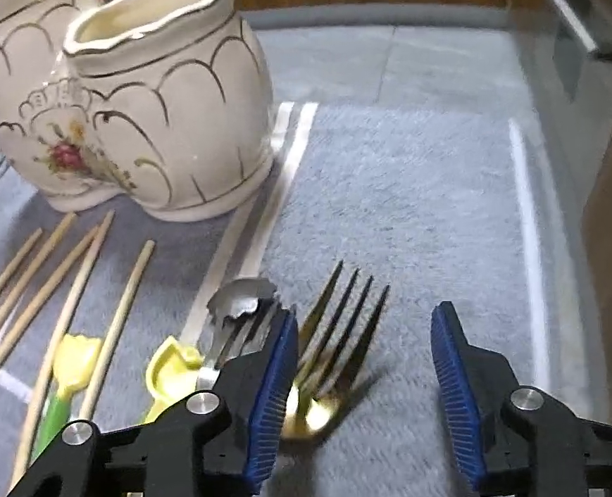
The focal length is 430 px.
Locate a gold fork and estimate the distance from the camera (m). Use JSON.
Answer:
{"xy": [316, 414], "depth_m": 0.130}

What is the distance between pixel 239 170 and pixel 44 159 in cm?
10.5

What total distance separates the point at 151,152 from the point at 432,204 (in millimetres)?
121

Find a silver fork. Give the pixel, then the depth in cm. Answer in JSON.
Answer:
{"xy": [239, 317], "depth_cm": 16.2}

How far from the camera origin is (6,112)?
16.5 centimetres

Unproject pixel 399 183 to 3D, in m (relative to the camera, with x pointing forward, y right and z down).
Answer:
(0.197, 0.043, -0.030)

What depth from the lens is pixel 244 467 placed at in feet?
0.236

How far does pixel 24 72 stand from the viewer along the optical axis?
15.6cm

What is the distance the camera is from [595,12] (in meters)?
0.499

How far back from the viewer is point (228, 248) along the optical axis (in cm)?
19.0

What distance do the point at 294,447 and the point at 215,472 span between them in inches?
2.55

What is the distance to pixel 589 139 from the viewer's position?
585 mm

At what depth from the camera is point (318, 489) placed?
0.391 feet

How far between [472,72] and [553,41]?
16.63 inches

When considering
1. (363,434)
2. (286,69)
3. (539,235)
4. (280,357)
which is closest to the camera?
(280,357)

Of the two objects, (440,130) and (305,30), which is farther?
(305,30)

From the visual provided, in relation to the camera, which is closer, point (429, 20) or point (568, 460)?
point (568, 460)

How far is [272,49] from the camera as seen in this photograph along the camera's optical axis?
146.8 centimetres

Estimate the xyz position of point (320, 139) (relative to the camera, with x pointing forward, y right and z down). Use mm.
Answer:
(226, 7, -58)
